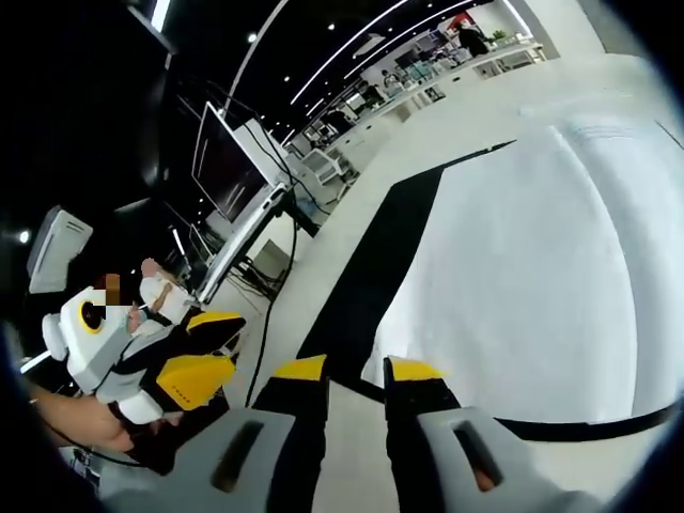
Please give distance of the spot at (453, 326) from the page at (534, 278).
Just about 6.3 cm.
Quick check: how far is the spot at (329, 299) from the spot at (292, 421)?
22.0 cm or so.
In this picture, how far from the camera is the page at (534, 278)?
That's 10.6 cm.
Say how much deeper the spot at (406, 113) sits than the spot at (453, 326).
Looks like 231.2 cm.
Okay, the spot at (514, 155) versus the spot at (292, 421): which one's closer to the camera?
The spot at (292, 421) is in front.
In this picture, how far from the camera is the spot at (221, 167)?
Maybe 42.5 cm.
